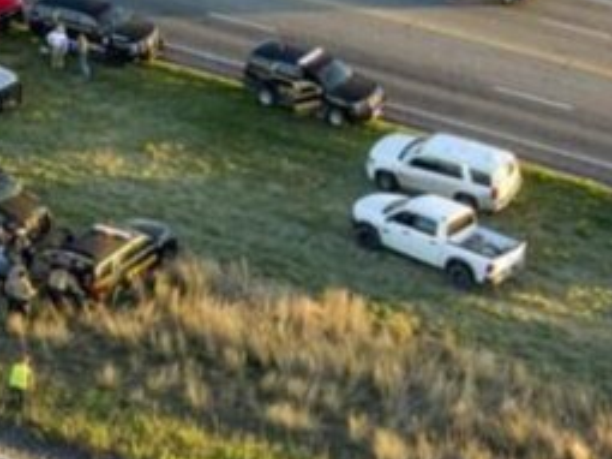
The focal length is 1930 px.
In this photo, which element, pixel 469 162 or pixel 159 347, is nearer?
pixel 159 347

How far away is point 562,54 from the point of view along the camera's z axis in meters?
54.4

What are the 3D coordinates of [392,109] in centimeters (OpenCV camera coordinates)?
(225, -314, 5087)

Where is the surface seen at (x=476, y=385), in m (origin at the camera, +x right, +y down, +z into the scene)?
(3.34, 3.07, 38.45)

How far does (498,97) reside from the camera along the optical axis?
5183 centimetres

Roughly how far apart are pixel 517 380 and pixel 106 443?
8825 mm

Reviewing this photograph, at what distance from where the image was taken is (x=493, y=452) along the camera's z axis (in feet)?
119

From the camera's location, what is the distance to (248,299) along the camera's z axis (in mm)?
40778

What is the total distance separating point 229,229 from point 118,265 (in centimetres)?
474

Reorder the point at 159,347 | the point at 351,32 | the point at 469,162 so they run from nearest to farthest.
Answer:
the point at 159,347, the point at 469,162, the point at 351,32

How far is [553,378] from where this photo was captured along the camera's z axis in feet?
129

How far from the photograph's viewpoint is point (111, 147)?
47548mm

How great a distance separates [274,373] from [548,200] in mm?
11741

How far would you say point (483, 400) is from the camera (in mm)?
37930

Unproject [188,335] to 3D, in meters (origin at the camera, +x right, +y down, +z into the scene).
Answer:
(-2.38, 2.14, 39.16)

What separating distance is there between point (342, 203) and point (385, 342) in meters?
7.48

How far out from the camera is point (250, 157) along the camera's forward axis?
48.1m

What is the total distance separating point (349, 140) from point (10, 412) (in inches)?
642

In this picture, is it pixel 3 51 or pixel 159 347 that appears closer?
pixel 159 347

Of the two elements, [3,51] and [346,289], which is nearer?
[346,289]

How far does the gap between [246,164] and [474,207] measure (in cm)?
584

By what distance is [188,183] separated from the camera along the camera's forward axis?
1825 inches

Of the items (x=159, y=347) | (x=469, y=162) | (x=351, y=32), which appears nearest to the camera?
(x=159, y=347)
